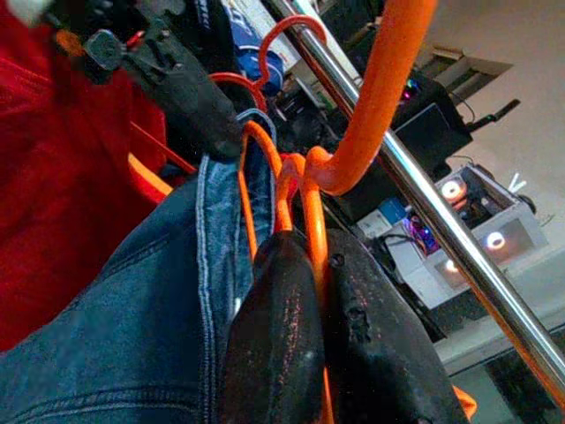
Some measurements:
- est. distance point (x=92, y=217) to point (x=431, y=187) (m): 0.323
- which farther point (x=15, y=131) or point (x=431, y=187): point (x=15, y=131)
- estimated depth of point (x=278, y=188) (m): 0.123
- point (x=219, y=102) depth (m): 0.214
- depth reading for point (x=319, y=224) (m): 0.083
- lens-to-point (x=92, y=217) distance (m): 0.368
